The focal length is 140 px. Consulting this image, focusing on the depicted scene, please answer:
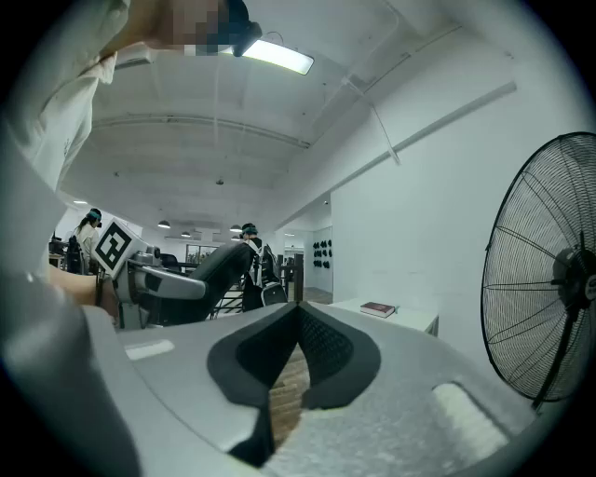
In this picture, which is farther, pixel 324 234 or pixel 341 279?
pixel 324 234

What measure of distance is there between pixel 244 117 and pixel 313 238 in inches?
178.46

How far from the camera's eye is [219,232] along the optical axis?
5.424m

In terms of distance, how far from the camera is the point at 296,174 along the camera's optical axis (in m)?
3.006

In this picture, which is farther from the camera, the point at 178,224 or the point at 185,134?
the point at 178,224

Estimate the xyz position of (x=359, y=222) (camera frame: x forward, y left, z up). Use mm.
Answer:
(1436, -663, 156)

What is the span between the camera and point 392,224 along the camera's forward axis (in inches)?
42.82

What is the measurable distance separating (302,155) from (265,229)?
3.577m

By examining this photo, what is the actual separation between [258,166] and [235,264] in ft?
12.603

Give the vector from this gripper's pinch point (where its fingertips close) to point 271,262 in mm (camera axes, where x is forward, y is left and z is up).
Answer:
(1533, 309, -251)

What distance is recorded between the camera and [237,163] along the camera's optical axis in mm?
3241

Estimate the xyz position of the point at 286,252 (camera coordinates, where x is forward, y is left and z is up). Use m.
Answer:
(5.382, 0.451, -0.590)

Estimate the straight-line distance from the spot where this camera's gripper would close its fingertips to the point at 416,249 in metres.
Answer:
1.189

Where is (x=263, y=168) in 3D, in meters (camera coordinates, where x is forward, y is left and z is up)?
(3.460, 0.925, 1.815)

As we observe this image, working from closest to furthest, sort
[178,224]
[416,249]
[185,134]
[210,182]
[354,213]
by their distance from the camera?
[416,249] → [354,213] → [185,134] → [210,182] → [178,224]

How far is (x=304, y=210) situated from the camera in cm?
277.4

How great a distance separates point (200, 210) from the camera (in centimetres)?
504.8

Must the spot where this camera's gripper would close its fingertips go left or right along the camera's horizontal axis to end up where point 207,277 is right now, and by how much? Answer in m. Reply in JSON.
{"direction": "left", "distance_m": 0.115}

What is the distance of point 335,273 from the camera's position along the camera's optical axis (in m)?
1.724

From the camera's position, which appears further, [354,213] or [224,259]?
[354,213]

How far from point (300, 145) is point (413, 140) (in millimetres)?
2125

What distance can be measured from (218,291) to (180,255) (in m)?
6.975

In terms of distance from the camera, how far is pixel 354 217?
151.1cm

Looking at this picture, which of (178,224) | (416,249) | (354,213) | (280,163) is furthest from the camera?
(178,224)

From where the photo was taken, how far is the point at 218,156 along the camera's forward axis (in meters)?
2.921

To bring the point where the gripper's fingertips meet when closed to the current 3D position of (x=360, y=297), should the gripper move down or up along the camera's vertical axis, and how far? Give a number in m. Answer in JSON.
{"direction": "down", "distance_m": 0.578}

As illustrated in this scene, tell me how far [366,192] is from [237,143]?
2.794m
